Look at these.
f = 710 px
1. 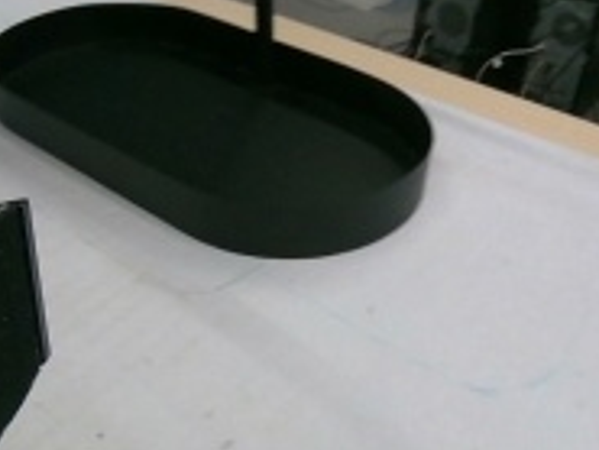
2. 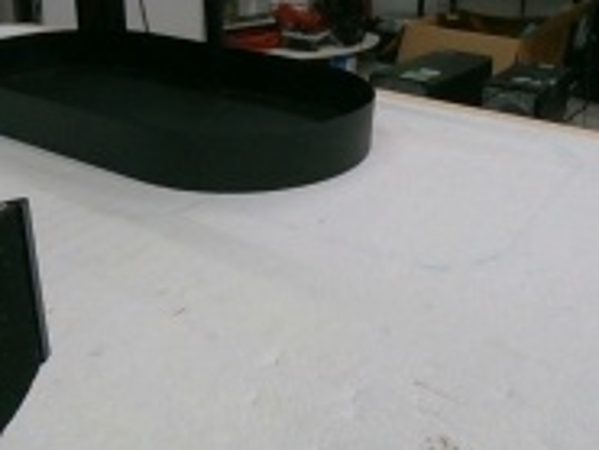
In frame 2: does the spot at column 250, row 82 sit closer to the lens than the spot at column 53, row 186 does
no

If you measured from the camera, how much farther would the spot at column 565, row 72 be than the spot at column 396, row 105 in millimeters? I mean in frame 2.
1365

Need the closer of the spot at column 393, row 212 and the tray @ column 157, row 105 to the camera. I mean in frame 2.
spot at column 393, row 212

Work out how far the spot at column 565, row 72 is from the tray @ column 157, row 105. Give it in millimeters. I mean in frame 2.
1620

